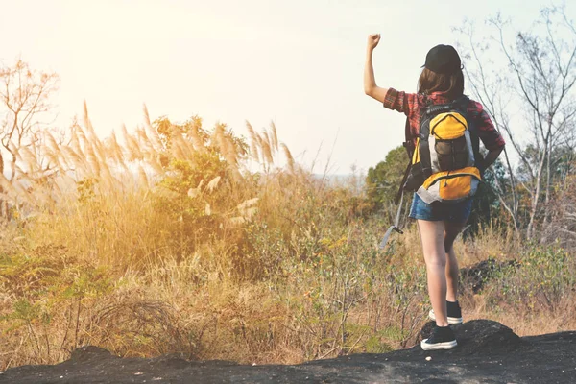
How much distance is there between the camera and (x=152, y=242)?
670 cm

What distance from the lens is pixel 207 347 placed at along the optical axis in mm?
4168

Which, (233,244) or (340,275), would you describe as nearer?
(340,275)

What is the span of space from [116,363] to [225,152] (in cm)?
432

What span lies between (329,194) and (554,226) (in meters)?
3.58

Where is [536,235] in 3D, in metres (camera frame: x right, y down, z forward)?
(4.21, 0.74, 10.39)

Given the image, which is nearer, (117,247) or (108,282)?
(108,282)

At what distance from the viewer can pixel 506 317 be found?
5.79 meters

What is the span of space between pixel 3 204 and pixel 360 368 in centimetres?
710

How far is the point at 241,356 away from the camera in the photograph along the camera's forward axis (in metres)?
4.19

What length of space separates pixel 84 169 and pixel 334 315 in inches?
158

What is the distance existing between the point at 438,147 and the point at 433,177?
7.0 inches

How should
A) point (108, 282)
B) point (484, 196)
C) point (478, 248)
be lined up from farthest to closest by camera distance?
point (484, 196), point (478, 248), point (108, 282)

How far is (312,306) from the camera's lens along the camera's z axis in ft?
14.3

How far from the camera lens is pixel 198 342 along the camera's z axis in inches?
161

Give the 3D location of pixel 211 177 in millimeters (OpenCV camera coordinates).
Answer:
(-932, -182, 7484)

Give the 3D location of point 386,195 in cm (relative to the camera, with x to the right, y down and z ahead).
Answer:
(180, 6, 1119)

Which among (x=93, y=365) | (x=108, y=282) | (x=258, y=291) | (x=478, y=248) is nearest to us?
(x=93, y=365)

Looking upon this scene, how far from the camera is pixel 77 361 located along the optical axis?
11.8 feet

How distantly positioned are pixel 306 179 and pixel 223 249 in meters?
1.91

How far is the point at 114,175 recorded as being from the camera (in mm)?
7152

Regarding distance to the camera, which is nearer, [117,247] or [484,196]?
[117,247]

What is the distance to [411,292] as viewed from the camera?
189 inches
